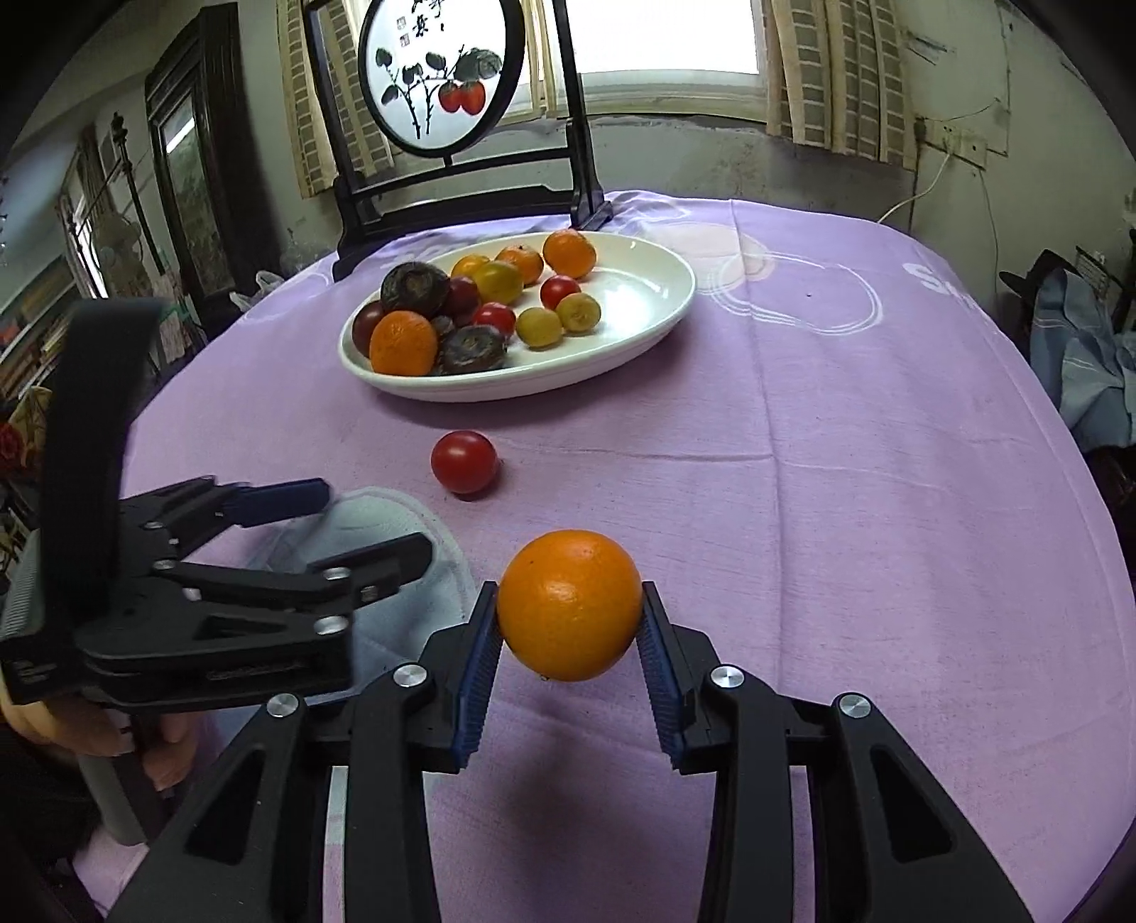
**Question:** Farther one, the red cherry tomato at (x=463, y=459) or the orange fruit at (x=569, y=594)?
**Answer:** The red cherry tomato.

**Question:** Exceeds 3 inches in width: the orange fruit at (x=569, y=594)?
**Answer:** No.

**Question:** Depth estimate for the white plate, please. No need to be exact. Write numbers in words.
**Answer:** Twelve inches.

